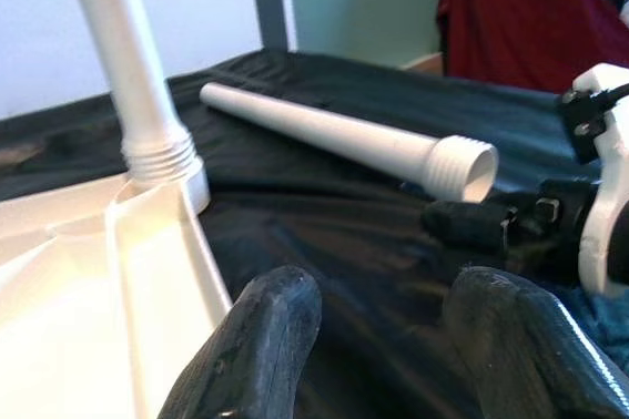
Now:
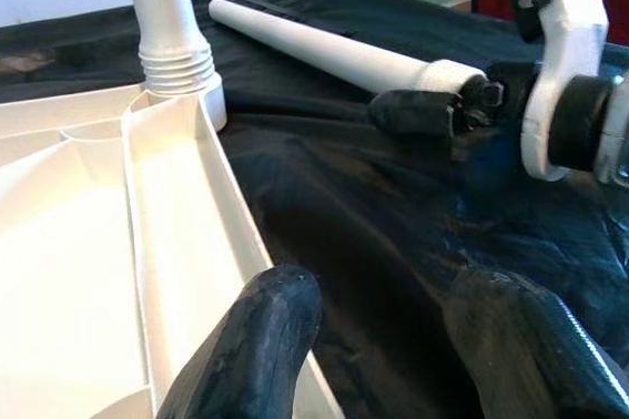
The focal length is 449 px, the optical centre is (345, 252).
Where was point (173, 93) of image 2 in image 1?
[156, 181]
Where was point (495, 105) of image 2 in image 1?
moved
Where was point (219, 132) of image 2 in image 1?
[200, 214]
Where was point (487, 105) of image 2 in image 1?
moved
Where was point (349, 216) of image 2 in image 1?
[329, 293]
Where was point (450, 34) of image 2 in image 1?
[419, 99]
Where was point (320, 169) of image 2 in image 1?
[299, 245]
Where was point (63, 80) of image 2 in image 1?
[53, 170]
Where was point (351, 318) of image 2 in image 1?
[333, 401]
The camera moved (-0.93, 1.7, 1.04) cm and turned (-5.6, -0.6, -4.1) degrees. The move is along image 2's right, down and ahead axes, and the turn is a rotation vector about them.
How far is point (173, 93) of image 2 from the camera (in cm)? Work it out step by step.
Match in image 1: (156, 181)
Lens distortion: small
Without the rotation = (156, 181) rotated by (5.6, 0.6, 4.1) degrees = (165, 122)
Shift in y = 122 - 93 = 29 px
Pixels from centre = 122 - 252 = -130 px
Depth = (focal length * move down - pixels from centre * move ahead) / shift = (449 * 1.7 - (-130) * 1.04) / 29 = (763.3 - (-135.2)) / 29 = 898.5 / 29 = 31.0 cm
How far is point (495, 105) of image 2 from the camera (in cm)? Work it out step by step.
Match in image 1: it moved, so can't triangulate
Estimated depth: about 23.9 cm
